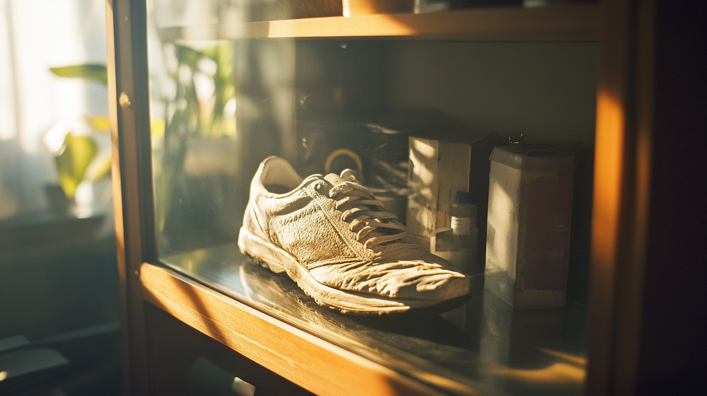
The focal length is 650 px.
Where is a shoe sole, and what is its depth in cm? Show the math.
Location: (331, 293)
Edge pixels: (238, 247), (461, 304)
Size in pixels = √((461 - 238)² + (304 - 247)²) = 230 px
True size ≈ 24.9 cm
Depth = focal length × true size / size in pixels = 650 × 24.9 / 230 = 70.4 cm
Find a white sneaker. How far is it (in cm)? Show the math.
Location: (342, 244)
Edge pixels: (251, 195), (461, 303)
Size in pixels = √((461 - 251)² + (303 - 195)²) = 236 px
True size ≈ 26.7 cm
Depth = focal length × true size / size in pixels = 650 × 26.7 / 236 = 73.5 cm
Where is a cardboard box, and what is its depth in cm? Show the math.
Location: (530, 225)
Edge pixels: (525, 307), (532, 145)
Size in pixels = √((532 - 525)² + (307 - 145)²) = 162 px
True size ≈ 17.0 cm
Depth = focal length × true size / size in pixels = 650 × 17.0 / 162 = 68.2 cm
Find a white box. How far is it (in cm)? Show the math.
Location: (434, 183)
Edge pixels: (421, 241), (444, 140)
Size in pixels = √((444 - 421)² + (241 - 140)²) = 104 px
True size ≈ 13.0 cm
Depth = focal length × true size / size in pixels = 650 × 13.0 / 104 = 81.2 cm
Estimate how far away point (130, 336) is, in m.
0.95
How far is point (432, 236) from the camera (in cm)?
82.0
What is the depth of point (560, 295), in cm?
69.3
